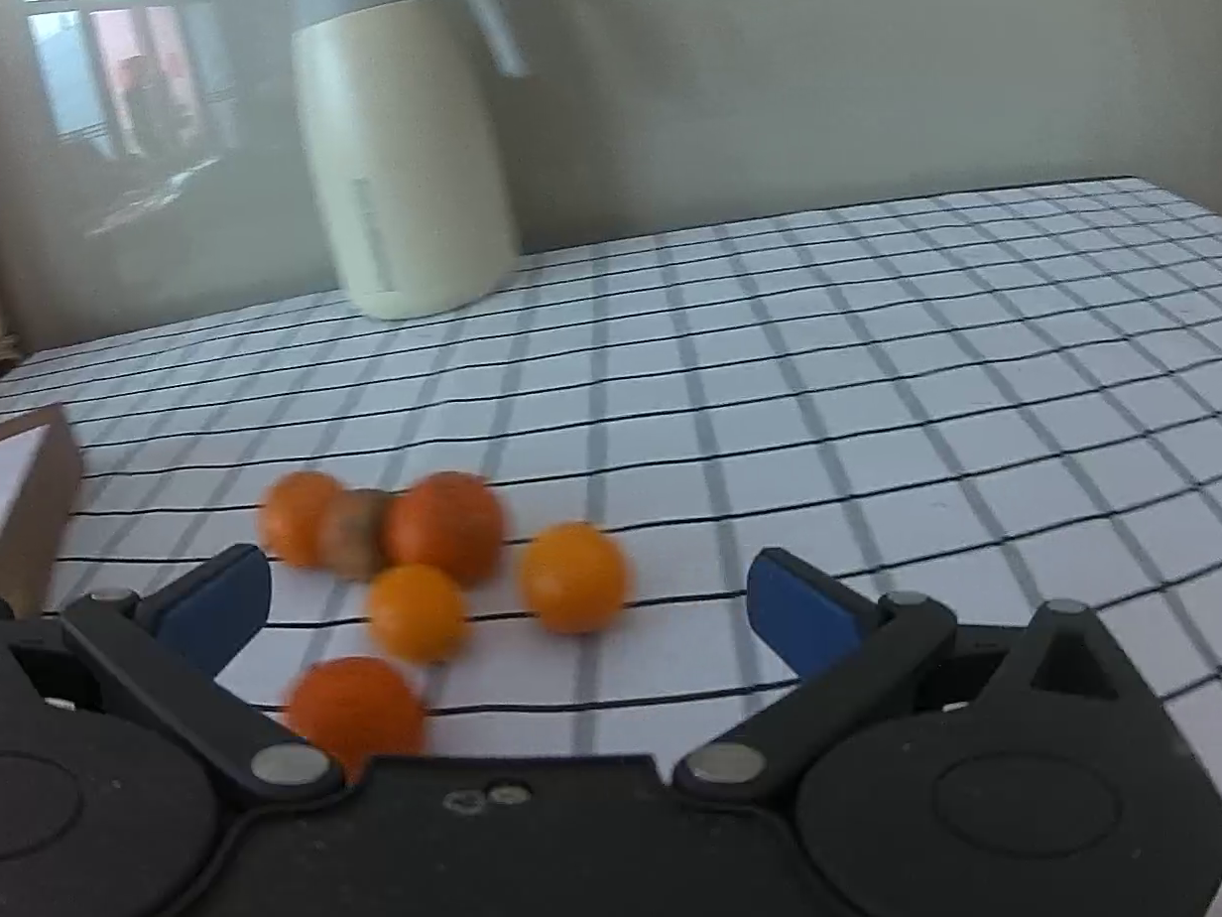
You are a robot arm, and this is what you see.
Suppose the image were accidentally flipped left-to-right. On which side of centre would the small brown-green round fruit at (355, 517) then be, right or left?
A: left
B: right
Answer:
B
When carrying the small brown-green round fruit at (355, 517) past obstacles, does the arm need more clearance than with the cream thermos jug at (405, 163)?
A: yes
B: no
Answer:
B
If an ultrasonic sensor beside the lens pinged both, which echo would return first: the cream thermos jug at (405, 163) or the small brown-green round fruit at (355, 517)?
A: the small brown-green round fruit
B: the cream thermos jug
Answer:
A
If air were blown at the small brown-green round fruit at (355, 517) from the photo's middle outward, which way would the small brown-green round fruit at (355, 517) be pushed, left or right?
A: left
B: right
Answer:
A
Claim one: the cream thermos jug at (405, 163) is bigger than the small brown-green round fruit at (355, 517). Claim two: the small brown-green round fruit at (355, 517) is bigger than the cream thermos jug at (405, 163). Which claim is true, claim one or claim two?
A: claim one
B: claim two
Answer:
A
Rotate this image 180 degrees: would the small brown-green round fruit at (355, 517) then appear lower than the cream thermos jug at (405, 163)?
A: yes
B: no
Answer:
B
